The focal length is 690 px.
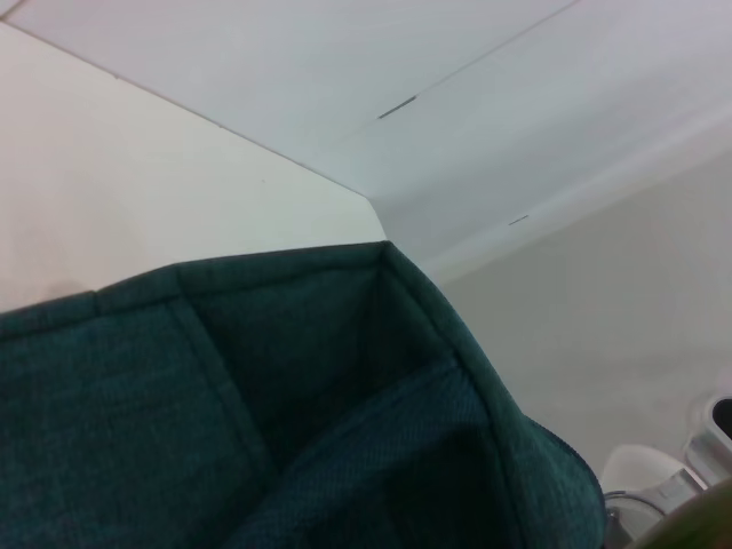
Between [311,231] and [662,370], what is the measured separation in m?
1.261

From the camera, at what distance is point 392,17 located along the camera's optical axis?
1.867 feet

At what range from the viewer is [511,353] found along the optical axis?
1756 millimetres

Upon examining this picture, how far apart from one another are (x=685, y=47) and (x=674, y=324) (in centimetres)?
96.3

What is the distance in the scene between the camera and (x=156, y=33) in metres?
0.482

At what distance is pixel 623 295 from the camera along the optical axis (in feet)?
5.564

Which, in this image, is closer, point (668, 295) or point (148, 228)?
point (148, 228)

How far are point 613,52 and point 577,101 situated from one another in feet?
0.370

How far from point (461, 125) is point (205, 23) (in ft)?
1.387

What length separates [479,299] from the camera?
176.8 cm

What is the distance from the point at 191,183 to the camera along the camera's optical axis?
0.542m

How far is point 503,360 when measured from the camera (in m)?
1.760

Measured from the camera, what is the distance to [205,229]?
53.0 centimetres

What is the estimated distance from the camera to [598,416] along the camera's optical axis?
1717 millimetres

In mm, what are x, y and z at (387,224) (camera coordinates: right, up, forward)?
(45, 87, 1131)

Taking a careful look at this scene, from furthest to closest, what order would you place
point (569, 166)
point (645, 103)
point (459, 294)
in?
1. point (459, 294)
2. point (569, 166)
3. point (645, 103)

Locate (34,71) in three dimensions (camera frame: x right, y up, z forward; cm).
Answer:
(-19.7, 12.6, 42.7)

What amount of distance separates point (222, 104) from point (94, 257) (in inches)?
9.67

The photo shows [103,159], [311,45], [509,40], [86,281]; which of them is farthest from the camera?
[509,40]

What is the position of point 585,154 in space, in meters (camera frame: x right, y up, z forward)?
(0.375, 0.205, 1.165)

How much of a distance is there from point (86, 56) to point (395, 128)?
378 millimetres

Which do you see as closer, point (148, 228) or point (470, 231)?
point (148, 228)

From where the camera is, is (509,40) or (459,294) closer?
(509,40)
